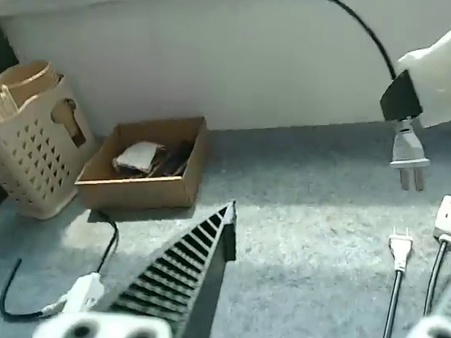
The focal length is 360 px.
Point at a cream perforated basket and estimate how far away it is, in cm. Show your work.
Pixel: (34, 149)
Endpoints: (19, 113), (75, 191)
Apparent size = sqrt((75 - 19)^2 + (191 - 113)^2) = 96 px
Real size ≈ 13.8 cm
Distance from the camera = focal length * real size / apparent size = 360 * 13.8 / 96 = 51.8 cm
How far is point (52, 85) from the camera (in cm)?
50.6
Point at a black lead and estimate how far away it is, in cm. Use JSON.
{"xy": [114, 243], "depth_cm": 44.6}
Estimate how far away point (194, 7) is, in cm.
49.9
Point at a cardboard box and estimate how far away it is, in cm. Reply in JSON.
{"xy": [148, 166], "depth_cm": 52.4}
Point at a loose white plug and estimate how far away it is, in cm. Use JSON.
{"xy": [398, 248], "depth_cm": 36.9}
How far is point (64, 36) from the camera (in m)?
0.55
